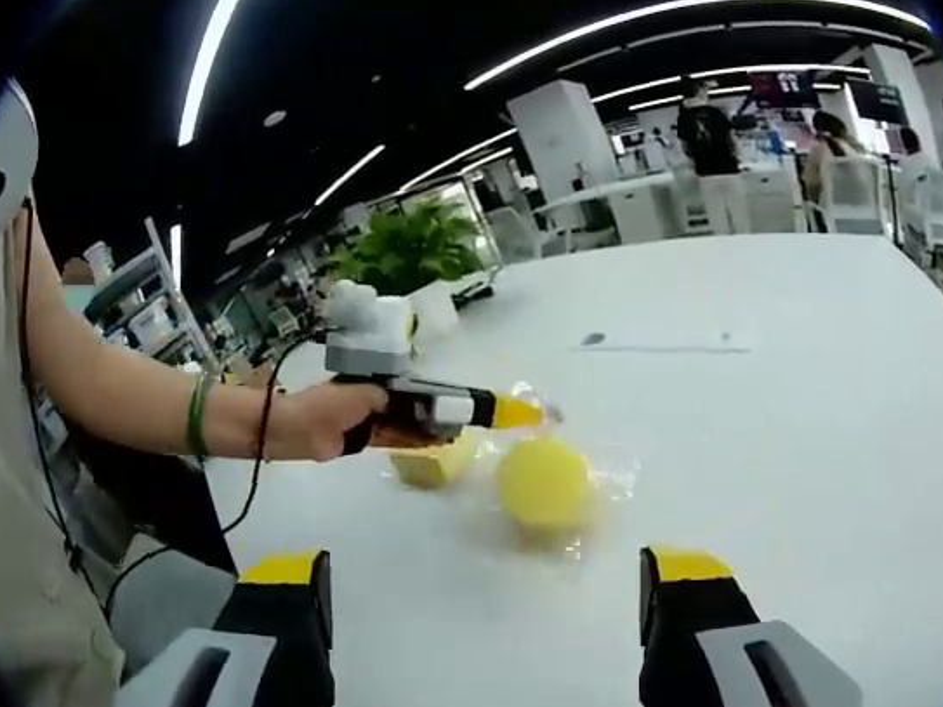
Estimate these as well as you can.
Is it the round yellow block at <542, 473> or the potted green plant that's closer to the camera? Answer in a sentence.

The closer one is the round yellow block.

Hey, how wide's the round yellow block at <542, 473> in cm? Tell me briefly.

Just about 8.1 centimeters.

